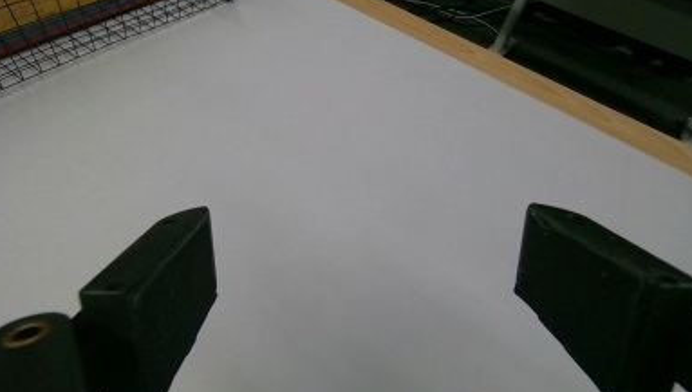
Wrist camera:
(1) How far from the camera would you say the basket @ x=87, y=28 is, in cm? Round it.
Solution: 31
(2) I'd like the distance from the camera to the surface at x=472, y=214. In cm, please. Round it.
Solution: 25
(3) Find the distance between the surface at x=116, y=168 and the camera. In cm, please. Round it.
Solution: 23
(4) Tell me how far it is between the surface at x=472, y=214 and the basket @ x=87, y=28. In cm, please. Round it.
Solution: 33
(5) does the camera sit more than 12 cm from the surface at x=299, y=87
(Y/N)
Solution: Y.
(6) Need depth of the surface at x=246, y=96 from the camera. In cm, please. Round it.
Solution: 29
